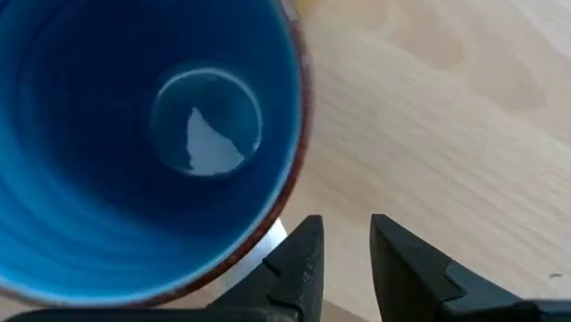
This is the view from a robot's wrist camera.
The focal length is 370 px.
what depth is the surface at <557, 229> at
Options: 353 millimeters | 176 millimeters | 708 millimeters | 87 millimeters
176 millimeters
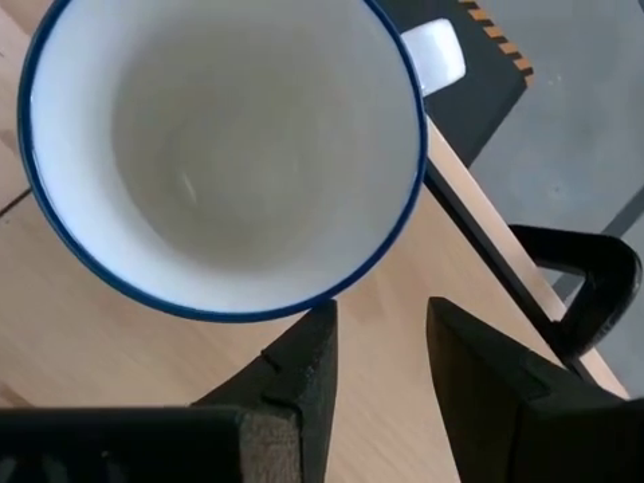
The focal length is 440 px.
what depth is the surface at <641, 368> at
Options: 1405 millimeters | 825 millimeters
1405 millimeters
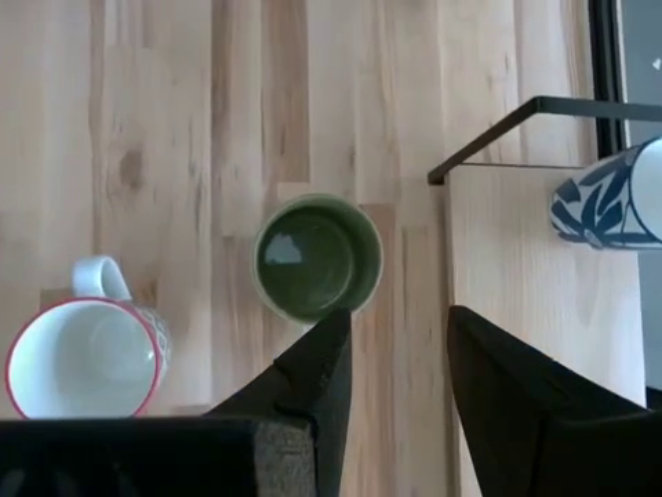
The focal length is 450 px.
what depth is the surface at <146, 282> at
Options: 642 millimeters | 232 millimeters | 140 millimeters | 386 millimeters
386 millimeters
